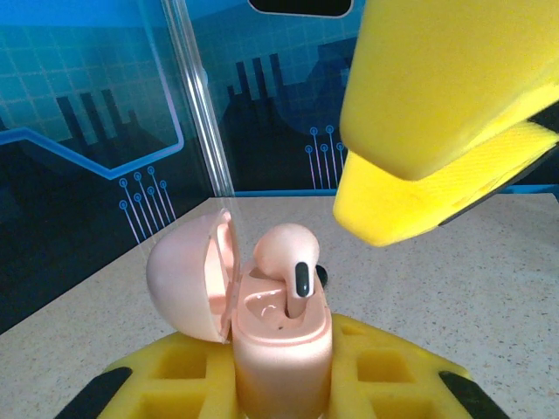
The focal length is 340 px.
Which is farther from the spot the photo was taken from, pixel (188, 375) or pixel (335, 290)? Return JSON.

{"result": "pixel (335, 290)"}

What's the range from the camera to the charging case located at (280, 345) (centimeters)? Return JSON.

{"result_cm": 6.0}

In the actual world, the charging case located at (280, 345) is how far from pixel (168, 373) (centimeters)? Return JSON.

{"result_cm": 2.5}

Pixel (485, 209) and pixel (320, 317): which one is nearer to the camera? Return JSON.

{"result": "pixel (320, 317)"}

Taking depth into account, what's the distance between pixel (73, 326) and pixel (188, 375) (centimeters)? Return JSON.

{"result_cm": 48.5}

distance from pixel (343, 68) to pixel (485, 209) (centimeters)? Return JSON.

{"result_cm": 36.2}

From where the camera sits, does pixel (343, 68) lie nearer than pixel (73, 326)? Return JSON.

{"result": false}

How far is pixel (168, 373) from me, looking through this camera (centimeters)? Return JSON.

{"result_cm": 6.7}

